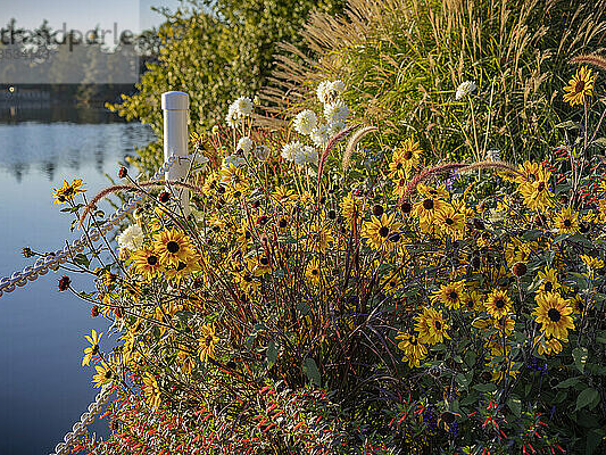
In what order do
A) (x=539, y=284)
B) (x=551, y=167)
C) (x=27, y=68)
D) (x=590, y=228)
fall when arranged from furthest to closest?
(x=27, y=68), (x=551, y=167), (x=590, y=228), (x=539, y=284)

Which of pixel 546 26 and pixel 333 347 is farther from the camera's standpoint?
pixel 546 26

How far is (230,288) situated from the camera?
1.65 metres

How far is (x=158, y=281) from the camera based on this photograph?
6.15 ft

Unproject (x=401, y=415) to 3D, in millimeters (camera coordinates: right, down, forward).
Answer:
(220, 419, 1524)

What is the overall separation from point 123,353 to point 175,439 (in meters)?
0.29

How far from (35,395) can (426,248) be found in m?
2.83

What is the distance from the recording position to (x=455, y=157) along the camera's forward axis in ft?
10.8

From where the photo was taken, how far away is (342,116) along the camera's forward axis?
232 cm

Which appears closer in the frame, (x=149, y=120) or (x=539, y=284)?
(x=539, y=284)

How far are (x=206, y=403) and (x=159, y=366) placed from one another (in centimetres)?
23

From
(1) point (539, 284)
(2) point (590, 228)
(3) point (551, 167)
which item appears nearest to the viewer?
(1) point (539, 284)

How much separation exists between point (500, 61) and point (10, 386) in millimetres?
3131

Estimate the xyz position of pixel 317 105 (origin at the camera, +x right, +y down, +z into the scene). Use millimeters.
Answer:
(81, -673, 3781)

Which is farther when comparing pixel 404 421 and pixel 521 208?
pixel 521 208

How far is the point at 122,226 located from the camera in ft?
18.7

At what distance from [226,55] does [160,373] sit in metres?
4.27

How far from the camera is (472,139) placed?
3241 millimetres

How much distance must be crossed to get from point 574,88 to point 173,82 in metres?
4.67

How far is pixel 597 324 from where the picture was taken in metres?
1.62

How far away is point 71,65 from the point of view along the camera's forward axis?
82.2 feet

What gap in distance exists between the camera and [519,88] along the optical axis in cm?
328

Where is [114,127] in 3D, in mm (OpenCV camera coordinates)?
(-5282, -2784, 19252)
